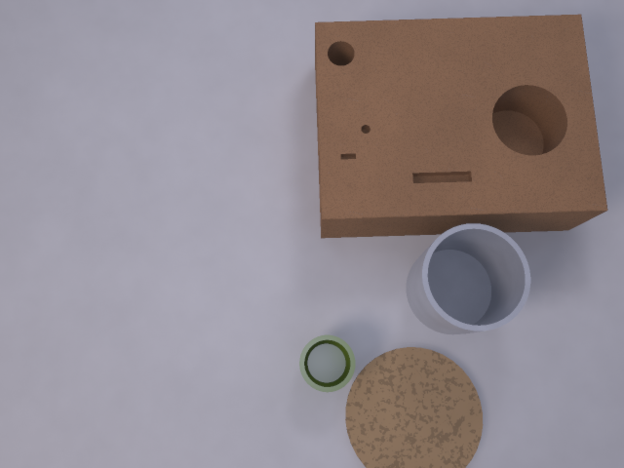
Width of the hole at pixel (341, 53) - 20 mm
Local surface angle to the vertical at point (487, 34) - 90°
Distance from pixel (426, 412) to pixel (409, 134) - 205 mm
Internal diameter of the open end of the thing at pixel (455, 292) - 64 mm
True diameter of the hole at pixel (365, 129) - 7 mm
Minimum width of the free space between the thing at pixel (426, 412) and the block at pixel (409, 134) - 87 mm
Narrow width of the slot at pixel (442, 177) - 8 mm
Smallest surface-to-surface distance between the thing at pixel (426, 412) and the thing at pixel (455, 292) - 15 mm
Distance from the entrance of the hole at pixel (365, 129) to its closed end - 8 mm
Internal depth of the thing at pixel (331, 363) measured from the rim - 28 mm
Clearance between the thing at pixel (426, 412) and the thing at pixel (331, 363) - 7 mm
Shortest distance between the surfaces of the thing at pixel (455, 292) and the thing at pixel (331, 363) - 57 mm
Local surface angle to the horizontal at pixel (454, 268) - 0°
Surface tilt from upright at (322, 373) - 90°
